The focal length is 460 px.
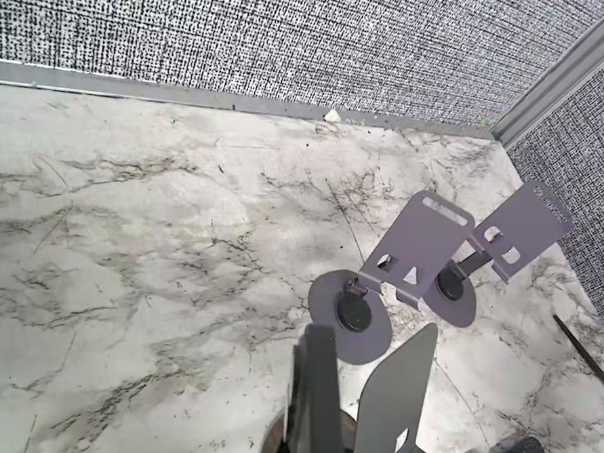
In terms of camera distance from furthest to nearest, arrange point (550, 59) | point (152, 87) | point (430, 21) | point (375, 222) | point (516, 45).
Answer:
point (550, 59) > point (516, 45) > point (430, 21) > point (375, 222) > point (152, 87)

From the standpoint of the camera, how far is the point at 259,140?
45.3 centimetres

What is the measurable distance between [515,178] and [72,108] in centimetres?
59.2

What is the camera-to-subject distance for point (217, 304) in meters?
0.34

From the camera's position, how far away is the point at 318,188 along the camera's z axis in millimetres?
458

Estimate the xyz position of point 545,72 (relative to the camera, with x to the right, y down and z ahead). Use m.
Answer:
(0.375, -0.218, 0.702)

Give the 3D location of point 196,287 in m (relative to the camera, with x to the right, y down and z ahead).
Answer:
(-0.076, 0.044, 0.337)

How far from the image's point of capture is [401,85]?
60.1 centimetres

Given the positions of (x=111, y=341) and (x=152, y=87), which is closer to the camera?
(x=111, y=341)

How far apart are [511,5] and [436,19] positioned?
109 mm

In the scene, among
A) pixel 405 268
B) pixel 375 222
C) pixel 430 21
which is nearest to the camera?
pixel 405 268

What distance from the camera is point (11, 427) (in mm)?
242

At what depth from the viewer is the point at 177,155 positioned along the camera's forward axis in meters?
0.39

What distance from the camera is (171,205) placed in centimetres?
36.4

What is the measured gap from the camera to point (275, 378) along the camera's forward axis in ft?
1.08

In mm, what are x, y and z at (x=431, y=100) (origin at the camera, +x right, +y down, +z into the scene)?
(185, -163, 650)

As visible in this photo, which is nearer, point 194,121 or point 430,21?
point 194,121

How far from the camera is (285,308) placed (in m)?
0.36

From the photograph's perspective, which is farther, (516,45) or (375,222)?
(516,45)

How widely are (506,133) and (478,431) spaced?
52.3cm

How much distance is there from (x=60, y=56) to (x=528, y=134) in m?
0.68

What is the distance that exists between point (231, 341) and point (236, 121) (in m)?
0.21
